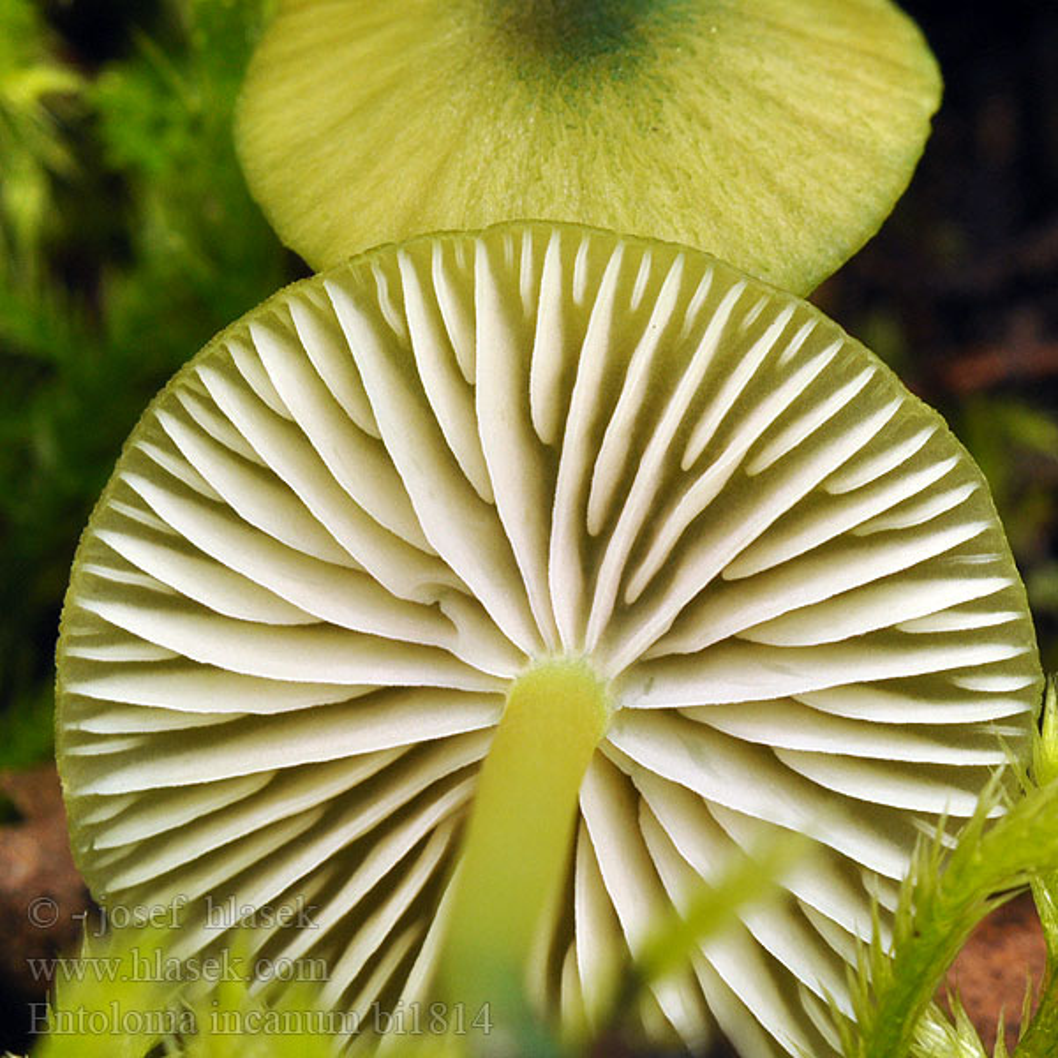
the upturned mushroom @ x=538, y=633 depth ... 4 centimetres
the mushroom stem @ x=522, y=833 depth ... 4 centimetres
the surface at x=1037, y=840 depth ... 4 centimetres
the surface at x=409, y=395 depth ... 4 centimetres
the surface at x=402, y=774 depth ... 5 centimetres
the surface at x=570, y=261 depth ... 4 centimetres
